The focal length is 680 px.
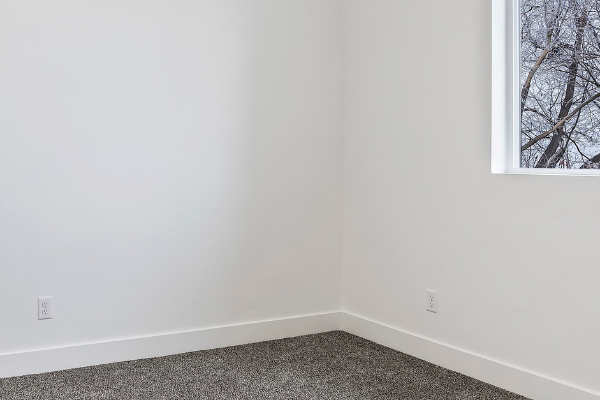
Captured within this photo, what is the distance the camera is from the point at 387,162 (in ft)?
13.8

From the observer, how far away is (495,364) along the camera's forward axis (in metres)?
3.62

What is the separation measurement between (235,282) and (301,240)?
53 centimetres

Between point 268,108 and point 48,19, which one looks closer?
point 48,19

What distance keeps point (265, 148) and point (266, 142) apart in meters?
0.04

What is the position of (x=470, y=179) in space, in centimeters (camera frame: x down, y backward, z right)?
(-12, -373, 86)

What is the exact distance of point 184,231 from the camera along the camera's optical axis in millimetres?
3922

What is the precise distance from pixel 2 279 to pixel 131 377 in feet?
2.69

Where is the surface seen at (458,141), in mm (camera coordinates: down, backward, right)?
(-318, -3775, 816)

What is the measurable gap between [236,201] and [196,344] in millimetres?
863

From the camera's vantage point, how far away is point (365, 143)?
14.4 feet

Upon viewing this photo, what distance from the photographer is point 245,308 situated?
419cm

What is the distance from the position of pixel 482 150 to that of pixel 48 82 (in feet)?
7.42

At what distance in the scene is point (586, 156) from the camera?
3.41 m

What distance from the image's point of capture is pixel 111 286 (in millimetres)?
3676

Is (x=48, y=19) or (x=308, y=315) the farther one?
(x=308, y=315)

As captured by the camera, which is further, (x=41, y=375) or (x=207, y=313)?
(x=207, y=313)

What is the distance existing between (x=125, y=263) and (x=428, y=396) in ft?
5.48

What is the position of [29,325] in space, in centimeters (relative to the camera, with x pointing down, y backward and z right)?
(65, -342, -140)

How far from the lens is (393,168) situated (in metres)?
4.17

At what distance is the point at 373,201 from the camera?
4.33 m
